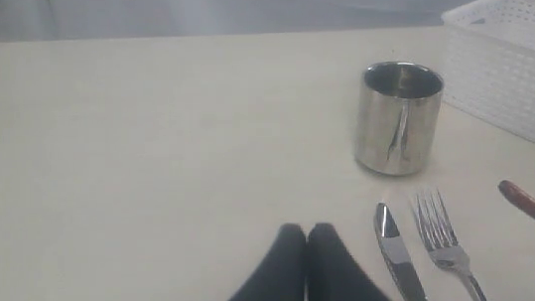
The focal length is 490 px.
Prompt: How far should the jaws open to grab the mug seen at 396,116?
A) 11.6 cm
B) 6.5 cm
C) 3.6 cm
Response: B)

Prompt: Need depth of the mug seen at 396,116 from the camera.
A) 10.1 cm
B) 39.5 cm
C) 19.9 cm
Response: B)

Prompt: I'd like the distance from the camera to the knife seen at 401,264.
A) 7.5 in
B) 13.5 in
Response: B)

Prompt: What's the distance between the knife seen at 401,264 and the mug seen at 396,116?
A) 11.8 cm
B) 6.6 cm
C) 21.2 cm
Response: A)

